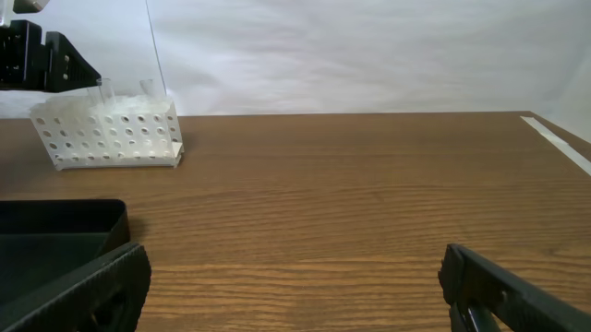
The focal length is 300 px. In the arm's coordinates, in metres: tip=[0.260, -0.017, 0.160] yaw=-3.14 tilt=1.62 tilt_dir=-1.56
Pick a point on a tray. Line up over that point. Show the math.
Tray: at (55, 214)
Spot straight below the gripper: below the image
Offset right in the image ≈ -0.262 m
Offset up in the image ≈ 0.155 m
Image right, in the arm's axes = (cos(yaw), sin(yaw)) = (cos(-3.14), sin(-3.14)) = (-1.000, -0.002)
Image up, in the arm's axes = (-sin(yaw), cos(yaw)) = (0.002, -1.000)
Move = offset right × image right + offset up × image up = -0.262 × (-1.000, -0.002) + 0.155 × (0.002, -1.000) = (0.262, -0.154) m
Target = tip + move = (0.260, -0.017) + (0.262, -0.154) = (0.522, -0.171) m
Distance to move = √(0.262² + (-0.154)²) = 0.304 m
Lined up before moving (within 0.02 m)? 0.304 ≥ 0.02, so no
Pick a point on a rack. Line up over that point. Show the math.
Rack: at (110, 138)
Spot straight below the gripper: below the image
Offset right in the image ≈ -0.284 m
Offset up in the image ≈ 0.298 m
Image right, in the arm's axes = (cos(yaw), sin(yaw)) = (cos(-3.14), sin(-3.14)) = (-1.000, -0.002)
Image up, in the arm's axes = (-sin(yaw), cos(yaw)) = (0.002, -1.000)
Move = offset right × image right + offset up × image up = -0.284 × (-1.000, -0.002) + 0.298 × (0.002, -1.000) = (0.285, -0.297) m
Target = tip + move = (0.260, -0.017) + (0.285, -0.297) = (0.545, -0.314) m
Distance to move = √(0.285² + (-0.297)²) = 0.412 m
Lined up before moving (within 0.02 m)? 0.412 ≥ 0.02, so no
